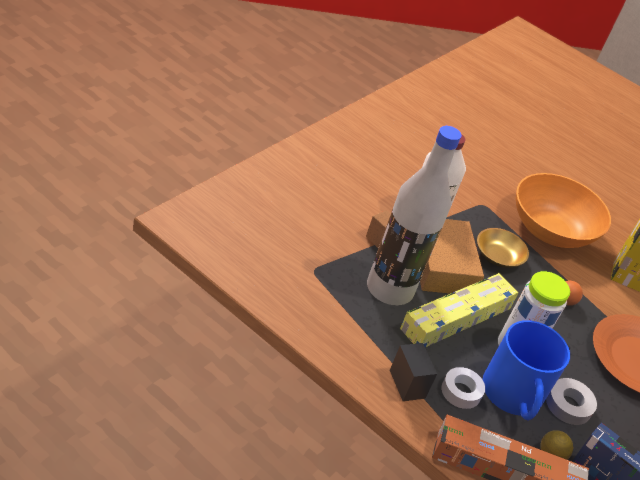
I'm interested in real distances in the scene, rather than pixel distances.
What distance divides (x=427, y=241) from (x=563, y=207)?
44.3cm

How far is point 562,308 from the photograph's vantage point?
1.288 metres

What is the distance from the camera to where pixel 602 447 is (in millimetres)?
1187

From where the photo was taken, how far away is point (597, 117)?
1921 millimetres

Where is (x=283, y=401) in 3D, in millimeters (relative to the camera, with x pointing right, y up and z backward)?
(-94, -418, -2379)

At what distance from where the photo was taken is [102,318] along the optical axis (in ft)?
8.033

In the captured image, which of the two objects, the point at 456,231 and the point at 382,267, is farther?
the point at 456,231

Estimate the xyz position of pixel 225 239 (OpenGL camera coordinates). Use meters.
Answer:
(-0.146, 0.001, -1.418)

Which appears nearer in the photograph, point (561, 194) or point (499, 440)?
point (499, 440)

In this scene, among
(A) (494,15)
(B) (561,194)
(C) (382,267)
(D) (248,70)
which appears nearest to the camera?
(C) (382,267)

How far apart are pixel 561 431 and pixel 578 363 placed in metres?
0.181

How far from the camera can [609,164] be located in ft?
5.910

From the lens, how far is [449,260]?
1425 millimetres

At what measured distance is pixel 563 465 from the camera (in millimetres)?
1192

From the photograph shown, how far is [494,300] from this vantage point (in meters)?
1.390

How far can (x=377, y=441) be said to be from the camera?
2.351 meters

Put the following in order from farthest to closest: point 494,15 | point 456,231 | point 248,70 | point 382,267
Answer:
1. point 494,15
2. point 248,70
3. point 456,231
4. point 382,267

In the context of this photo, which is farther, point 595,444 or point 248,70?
point 248,70

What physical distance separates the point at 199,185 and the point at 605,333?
685 millimetres

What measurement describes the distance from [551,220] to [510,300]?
0.269m

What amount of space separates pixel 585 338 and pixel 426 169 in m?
0.406

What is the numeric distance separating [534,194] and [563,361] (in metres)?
0.446

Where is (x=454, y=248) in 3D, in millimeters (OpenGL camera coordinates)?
(212, -13, -1448)
